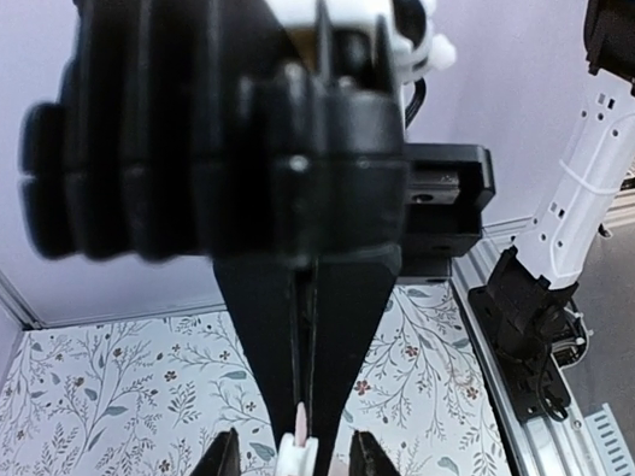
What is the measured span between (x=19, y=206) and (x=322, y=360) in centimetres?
59.1

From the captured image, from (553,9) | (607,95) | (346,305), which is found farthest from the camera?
(553,9)

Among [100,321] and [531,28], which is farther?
[100,321]

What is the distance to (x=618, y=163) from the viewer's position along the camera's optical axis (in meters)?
0.27

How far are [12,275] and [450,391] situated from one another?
0.70 metres

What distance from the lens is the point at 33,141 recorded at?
0.096 feet

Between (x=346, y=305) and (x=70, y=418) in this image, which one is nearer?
(x=346, y=305)

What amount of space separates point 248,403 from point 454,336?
0.872 feet

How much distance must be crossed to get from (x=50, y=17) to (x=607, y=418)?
77.7cm

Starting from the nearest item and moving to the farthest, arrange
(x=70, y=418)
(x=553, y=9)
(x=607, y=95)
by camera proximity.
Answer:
1. (x=607, y=95)
2. (x=553, y=9)
3. (x=70, y=418)

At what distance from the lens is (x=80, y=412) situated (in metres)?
0.46

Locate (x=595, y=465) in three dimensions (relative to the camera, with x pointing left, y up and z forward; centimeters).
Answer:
(-30.3, -24.1, 32.6)

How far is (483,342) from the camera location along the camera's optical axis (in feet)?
1.55

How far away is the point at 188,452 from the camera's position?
1.355 feet

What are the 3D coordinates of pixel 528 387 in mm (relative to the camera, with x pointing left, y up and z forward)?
(-240, -167, 403)

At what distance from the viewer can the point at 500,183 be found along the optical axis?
575mm

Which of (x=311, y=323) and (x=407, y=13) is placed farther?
(x=311, y=323)

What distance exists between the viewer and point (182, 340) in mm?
541

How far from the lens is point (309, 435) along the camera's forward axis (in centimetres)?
10.2

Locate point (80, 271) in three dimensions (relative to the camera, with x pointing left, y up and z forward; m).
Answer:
(0.379, -0.054, 0.580)

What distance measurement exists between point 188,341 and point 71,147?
0.55 meters

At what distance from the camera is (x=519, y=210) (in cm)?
61.4

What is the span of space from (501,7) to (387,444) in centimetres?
51.1
